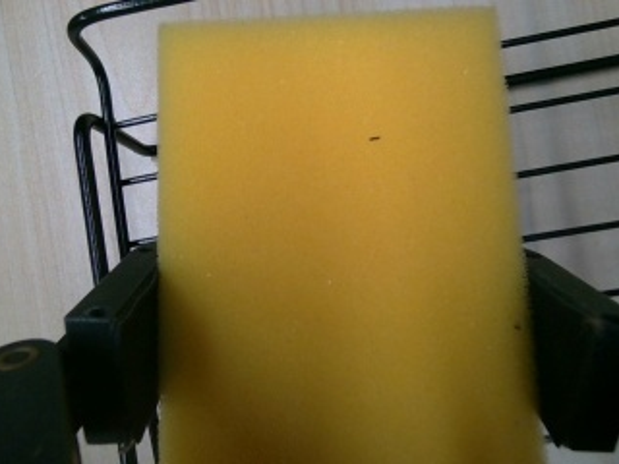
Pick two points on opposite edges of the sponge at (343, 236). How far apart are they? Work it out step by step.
Physical size ≈ 5.9 cm
Edges: (159, 239), (517, 235)
Apparent size = √((517 − 159)² + (239 − 235)²) = 358 px
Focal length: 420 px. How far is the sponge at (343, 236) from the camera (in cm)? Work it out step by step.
Depth = focal length × physical size ÷ apparent size = 420 × 5.9 ÷ 358 = 6.9 cm
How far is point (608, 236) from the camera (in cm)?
14.2
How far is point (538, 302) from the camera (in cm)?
6.8
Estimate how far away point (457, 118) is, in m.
0.07
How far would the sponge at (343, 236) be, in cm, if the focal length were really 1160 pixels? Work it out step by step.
Depth = focal length × physical size ÷ apparent size = 1160 × 5.9 ÷ 358 = 19.1 cm
